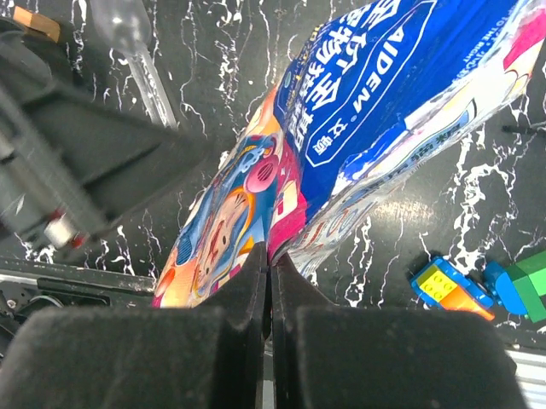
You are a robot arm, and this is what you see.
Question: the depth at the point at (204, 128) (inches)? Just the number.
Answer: 16.9

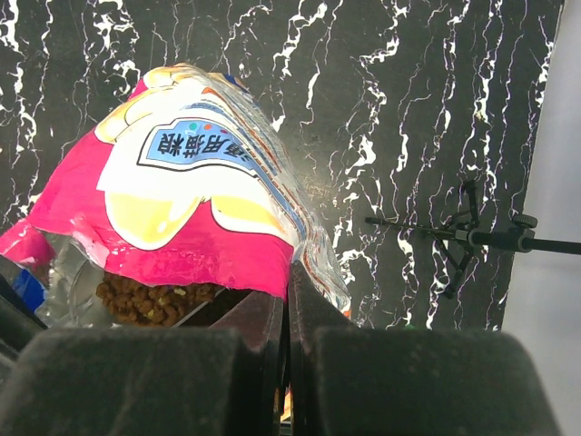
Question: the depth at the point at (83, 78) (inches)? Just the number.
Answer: 16.3

